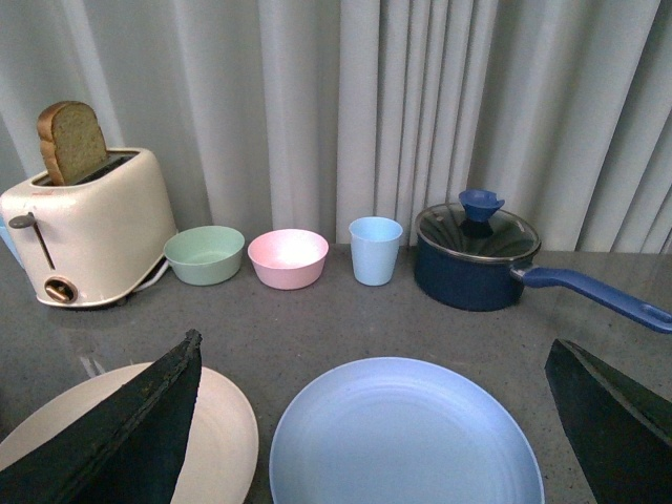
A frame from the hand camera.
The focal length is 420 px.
Question: The light blue plate at pixel column 385, row 429 — how much sideways and how much up or down to line up? Give it in meters. Format: JSON Positive means right and down.
Answer: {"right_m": 0.039, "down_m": 0.275}

Question: How far ahead of your fingertips is the light blue plate at pixel column 385, row 429, counting only the way the gripper faces? Give it in meters. Format: JSON
Answer: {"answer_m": 0.188}

